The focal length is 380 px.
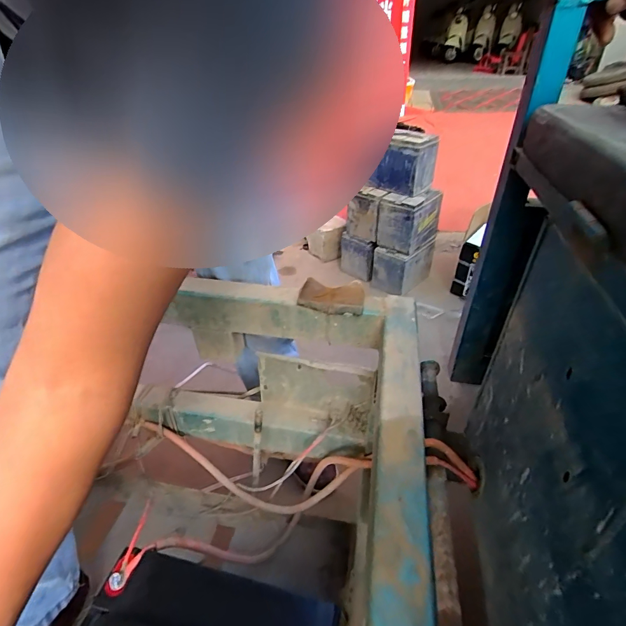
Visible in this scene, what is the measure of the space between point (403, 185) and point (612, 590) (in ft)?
4.637

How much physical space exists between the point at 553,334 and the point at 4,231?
0.463 meters

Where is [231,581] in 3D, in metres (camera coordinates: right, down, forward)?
(-0.078, 0.258, 0.367)

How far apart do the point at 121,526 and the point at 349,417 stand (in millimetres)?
367

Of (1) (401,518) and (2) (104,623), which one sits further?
(2) (104,623)

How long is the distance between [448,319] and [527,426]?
1.155 metres

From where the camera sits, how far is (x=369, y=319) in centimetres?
48.3

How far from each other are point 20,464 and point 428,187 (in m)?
1.531

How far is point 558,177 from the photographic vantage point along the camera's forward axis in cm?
30.6

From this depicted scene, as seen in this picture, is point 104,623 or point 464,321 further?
point 464,321

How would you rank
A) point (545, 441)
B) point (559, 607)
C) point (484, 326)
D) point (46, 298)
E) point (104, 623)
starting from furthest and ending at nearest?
point (484, 326)
point (104, 623)
point (545, 441)
point (559, 607)
point (46, 298)

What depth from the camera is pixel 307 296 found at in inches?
19.25

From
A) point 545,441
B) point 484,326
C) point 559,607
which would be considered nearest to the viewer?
point 559,607

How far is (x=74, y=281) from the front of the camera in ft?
0.593

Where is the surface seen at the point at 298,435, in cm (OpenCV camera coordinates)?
(-2.1, 17.1, 53.2)

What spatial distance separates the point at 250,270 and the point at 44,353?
386mm

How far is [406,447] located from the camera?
32.1 cm

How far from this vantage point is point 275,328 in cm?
52.3

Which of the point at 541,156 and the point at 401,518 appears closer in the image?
the point at 401,518

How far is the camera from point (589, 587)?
0.702 ft

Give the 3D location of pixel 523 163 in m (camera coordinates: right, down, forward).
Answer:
(0.238, -0.169, 0.432)

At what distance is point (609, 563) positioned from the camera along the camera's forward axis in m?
0.199

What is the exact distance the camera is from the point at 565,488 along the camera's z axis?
0.833 feet
